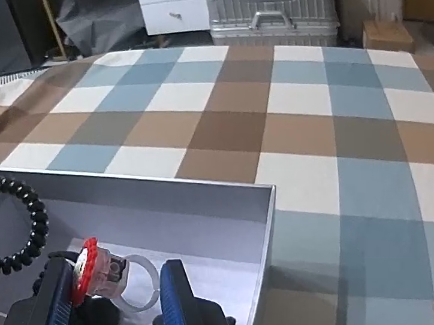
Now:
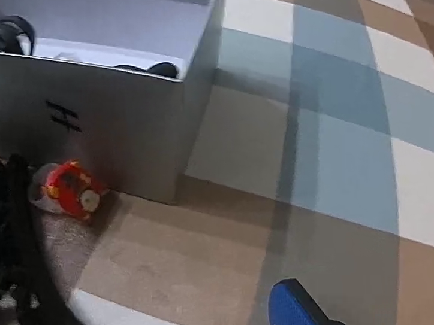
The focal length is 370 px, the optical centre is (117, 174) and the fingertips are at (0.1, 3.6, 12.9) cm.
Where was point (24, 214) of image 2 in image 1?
out of view
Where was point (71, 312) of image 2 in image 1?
out of view
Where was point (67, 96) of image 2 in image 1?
out of view
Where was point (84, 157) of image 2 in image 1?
out of view
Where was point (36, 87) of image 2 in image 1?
out of view
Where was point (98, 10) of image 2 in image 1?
[156, 225]
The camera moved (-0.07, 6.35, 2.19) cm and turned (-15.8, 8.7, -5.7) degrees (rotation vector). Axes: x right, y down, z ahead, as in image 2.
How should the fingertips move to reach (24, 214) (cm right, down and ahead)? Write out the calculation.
Match in image 1: out of view, so can't triangulate
Depth by eye ≈ 14.3 cm
Right of the camera = (x - centre x) * depth / focal length = (24 - 117) * 14.3 / 370 = -3.6 cm
Down from the camera = (y - centre y) * depth / focal length = (214 - 174) * 14.3 / 370 = 1.5 cm
From the fingertips = (right, down, depth) - fingertips = (-3.6, 1.5, 14.3) - (0.1, 3.6, 12.9) = (-3.7, -2.1, 1.4) cm
Between the fingers? no
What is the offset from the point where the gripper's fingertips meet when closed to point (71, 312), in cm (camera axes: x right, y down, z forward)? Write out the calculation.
Match in image 1: out of view, so can't triangulate
Depth by eye ≈ 11.9 cm
Right of the camera ≈ -1.6 cm
Down from the camera ≈ 4.7 cm
From the fingertips = (right, down, depth) - fingertips = (-1.6, 4.7, 11.9) - (0.1, 3.6, 12.9) = (-1.7, 1.1, -1.0) cm
Between the fingers? yes
